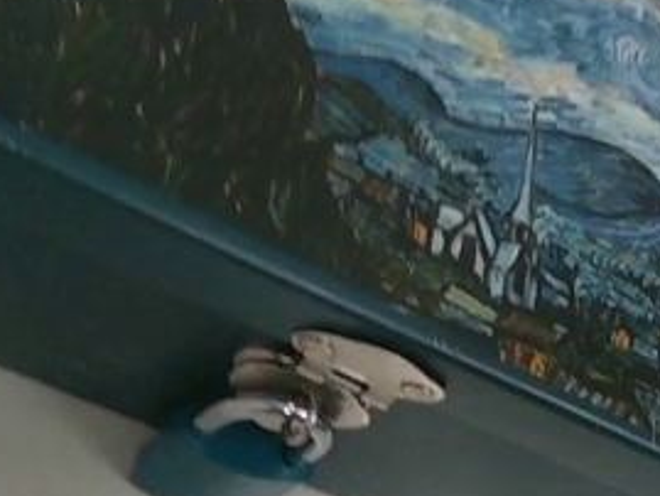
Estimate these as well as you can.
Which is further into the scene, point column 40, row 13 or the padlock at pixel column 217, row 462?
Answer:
padlock at pixel column 217, row 462
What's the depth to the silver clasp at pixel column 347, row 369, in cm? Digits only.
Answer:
13.1
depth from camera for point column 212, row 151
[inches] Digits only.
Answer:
4.6
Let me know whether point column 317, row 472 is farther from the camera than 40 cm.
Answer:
No
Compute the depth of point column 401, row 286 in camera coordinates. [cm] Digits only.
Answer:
12.3
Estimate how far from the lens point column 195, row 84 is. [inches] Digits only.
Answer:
4.7
